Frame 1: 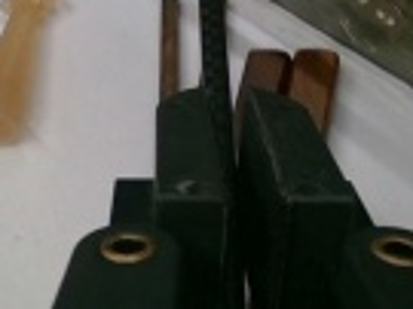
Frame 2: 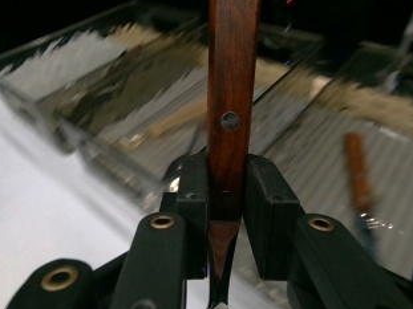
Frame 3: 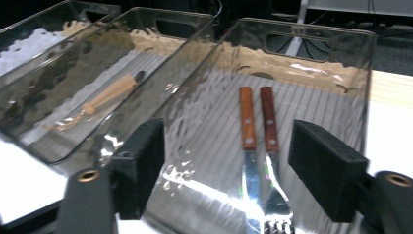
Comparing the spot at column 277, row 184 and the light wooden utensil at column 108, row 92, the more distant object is the light wooden utensil at column 108, row 92.
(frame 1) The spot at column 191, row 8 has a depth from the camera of 27.4 centimeters.
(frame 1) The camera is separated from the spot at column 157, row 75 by 25.5 centimeters.
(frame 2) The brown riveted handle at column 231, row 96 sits 8.2 centimeters from the camera.
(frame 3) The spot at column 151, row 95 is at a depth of 22.7 centimeters.
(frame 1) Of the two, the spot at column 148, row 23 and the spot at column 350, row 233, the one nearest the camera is the spot at column 350, row 233.
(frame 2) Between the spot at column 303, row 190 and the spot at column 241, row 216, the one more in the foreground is the spot at column 241, row 216.
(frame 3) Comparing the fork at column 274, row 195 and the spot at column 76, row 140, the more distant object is the spot at column 76, row 140.
